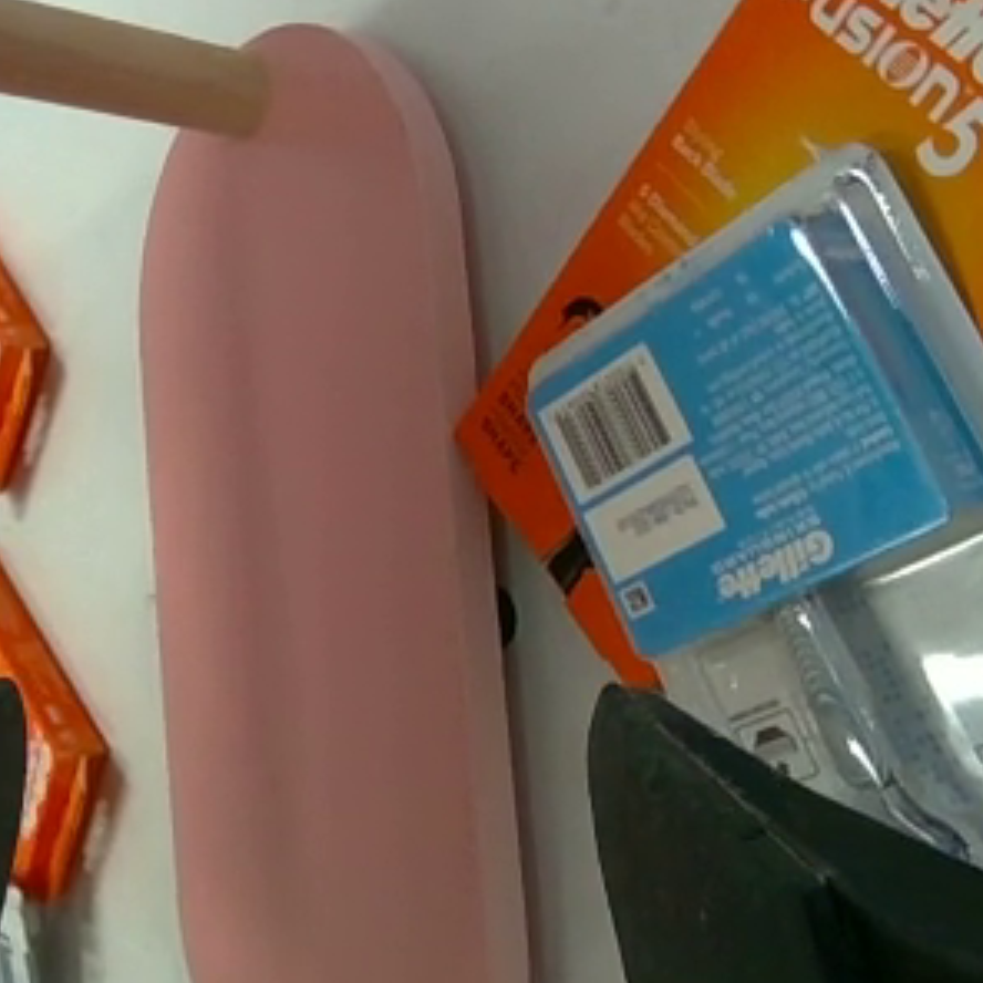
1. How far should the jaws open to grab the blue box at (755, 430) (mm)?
approximately 83 millimeters
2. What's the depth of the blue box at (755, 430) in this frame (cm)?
approximately 27.3 centimeters
